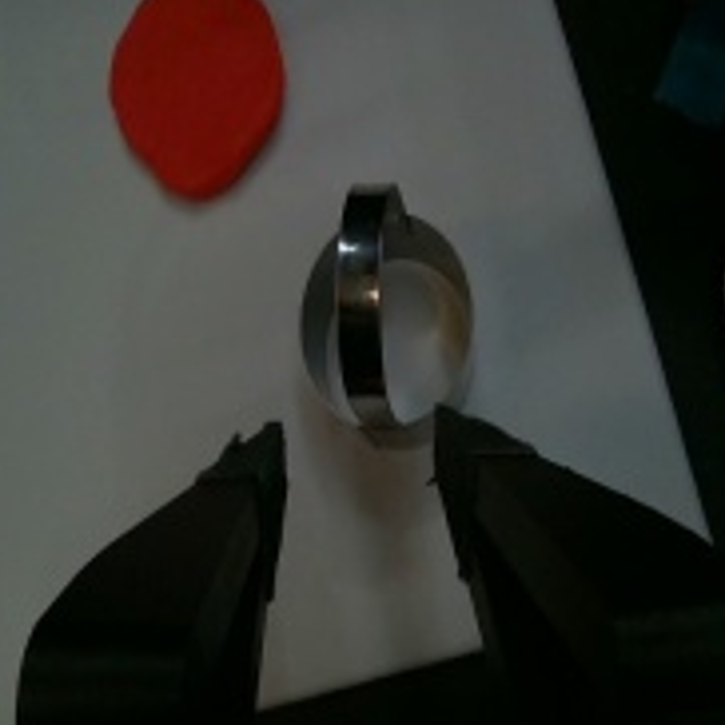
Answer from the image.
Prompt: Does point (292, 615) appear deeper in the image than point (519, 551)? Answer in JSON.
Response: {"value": true}

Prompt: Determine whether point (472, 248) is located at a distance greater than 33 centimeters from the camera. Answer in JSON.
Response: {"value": false}

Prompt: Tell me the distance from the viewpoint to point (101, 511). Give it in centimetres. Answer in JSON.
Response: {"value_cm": 24.3}

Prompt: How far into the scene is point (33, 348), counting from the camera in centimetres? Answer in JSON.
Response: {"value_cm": 26.7}

